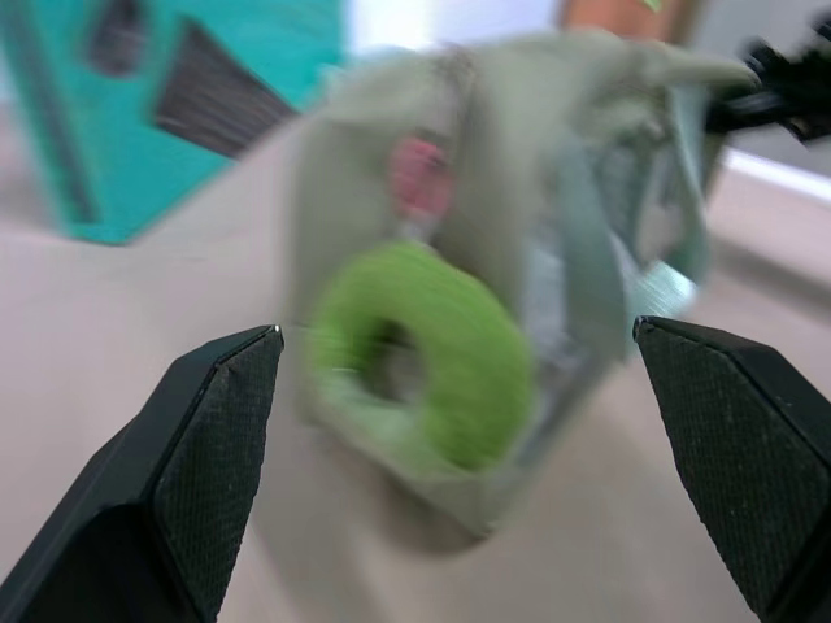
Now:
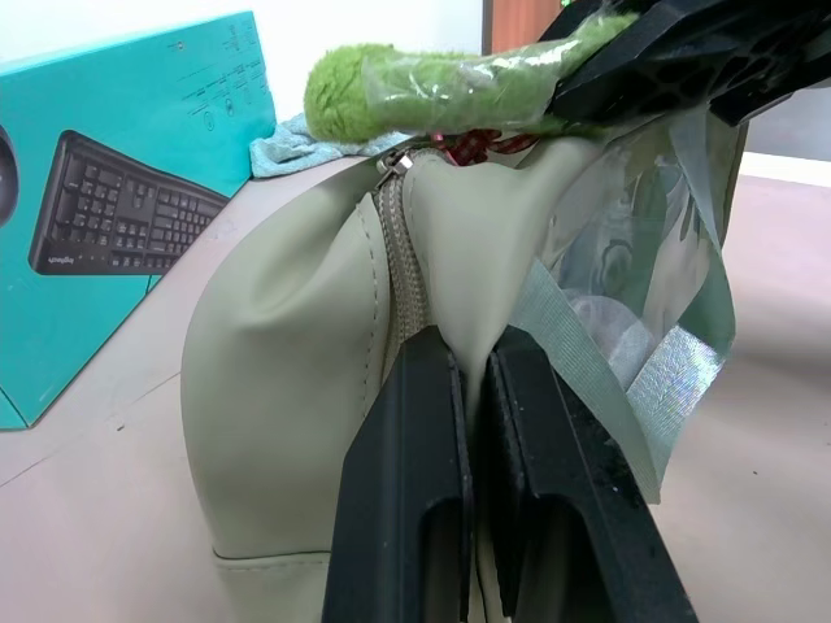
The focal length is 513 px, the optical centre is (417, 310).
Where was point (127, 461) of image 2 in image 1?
[199, 280]
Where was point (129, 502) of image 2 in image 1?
[200, 305]
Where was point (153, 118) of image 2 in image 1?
[249, 20]
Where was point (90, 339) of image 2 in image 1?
[173, 191]
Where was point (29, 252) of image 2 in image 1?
[145, 104]
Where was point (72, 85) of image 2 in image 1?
out of view
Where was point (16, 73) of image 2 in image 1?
out of view
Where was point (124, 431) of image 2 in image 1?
[197, 260]
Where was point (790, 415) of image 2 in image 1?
hidden
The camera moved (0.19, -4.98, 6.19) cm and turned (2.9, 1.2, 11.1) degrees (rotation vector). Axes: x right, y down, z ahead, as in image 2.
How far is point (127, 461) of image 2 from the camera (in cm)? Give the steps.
Match in image 1: (199, 280)
Lens distortion: small
Corrected for the turn = (199, 280) rotated by (-2.9, -1.2, -11.1) degrees = (187, 350)
Shift in y = 350 - 461 = -111 px
Pixels from centre = 350 - 310 = 40 px
Depth = (focal length · move down - pixels from centre · move ahead) / shift = (513 · (-4.98) - 40 · 6.19) / (-111) = (-2554.74 - 247.6) / (-111) = -2802.34 / (-111) = 25.2 cm
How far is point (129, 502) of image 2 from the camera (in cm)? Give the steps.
Match in image 1: (200, 305)
Lens distortion: small
Corrected for the turn = (200, 305) rotated by (-2.9, -1.2, -11.1) degrees = (192, 374)
Shift in y = 374 - 502 = -128 px
Pixels from centre = 374 - 310 = 64 px
Depth = (focal length · move down - pixels from centre · move ahead) / shift = (513 · (-4.98) - 64 · 6.19) / (-128) = (-2554.74 - 396.16) / (-128) = -2950.9 / (-128) = 23.1 cm
